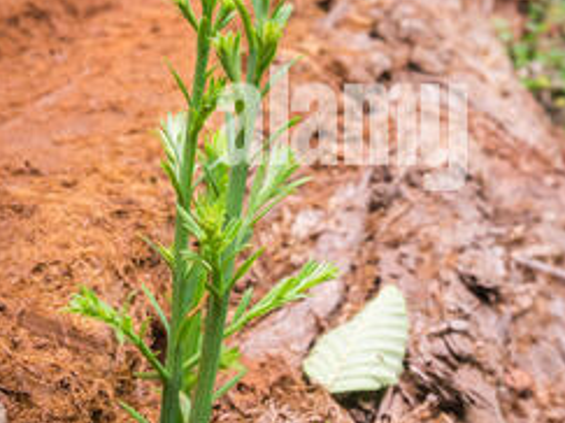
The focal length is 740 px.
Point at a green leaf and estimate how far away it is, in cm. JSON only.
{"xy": [363, 347], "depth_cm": 27.1}
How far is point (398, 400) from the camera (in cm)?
27.3
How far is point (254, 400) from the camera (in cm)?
25.1
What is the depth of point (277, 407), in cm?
25.0
